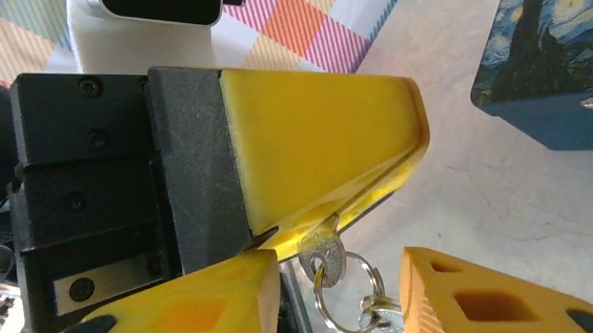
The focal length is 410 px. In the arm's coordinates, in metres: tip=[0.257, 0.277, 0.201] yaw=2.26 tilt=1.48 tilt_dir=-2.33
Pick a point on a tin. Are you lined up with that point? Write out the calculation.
Tin: at (568, 40)
Going straight down, the gripper lands at: (338, 270)
Gap right in the picture: about 0.064 m
Gap up in the picture: about 0.150 m
Picture right, in the arm's axes = (cos(yaw), sin(yaw)) = (cos(2.26), sin(2.26)) = (-0.636, 0.772)
Picture up, in the arm's axes = (-sin(yaw), cos(yaw)) = (-0.772, -0.636)
Move = gap right * picture right + gap up * picture up = 0.064 * (-0.636, 0.772) + 0.150 * (-0.772, -0.636) = (-0.157, -0.046) m
Goal = tip + move = (0.257, 0.277) + (-0.157, -0.046) = (0.100, 0.231) m
Distance to move = sqrt((-0.157)^2 + (-0.046)^2) = 0.164 m
Lined up (within 0.02 m)? 0.164 >= 0.02, so no
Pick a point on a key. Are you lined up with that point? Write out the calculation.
Key: at (323, 258)
Going straight down, the gripper lands at: (338, 270)
Gap right in the picture: about -0.008 m
Gap up in the picture: about 0.009 m
Picture right, in the arm's axes = (cos(yaw), sin(yaw)) = (cos(2.26), sin(2.26)) = (-0.636, 0.772)
Picture up, in the arm's axes = (-sin(yaw), cos(yaw)) = (-0.772, -0.636)
Move = gap right * picture right + gap up * picture up = -0.008 * (-0.636, 0.772) + 0.009 * (-0.772, -0.636) = (-0.002, -0.012) m
Goal = tip + move = (0.257, 0.277) + (-0.002, -0.012) = (0.255, 0.265) m
Distance to move = sqrt((-0.002)^2 + (-0.012)^2) = 0.012 m
Lined up (within 0.02 m)? 0.012 < 0.02, so yes
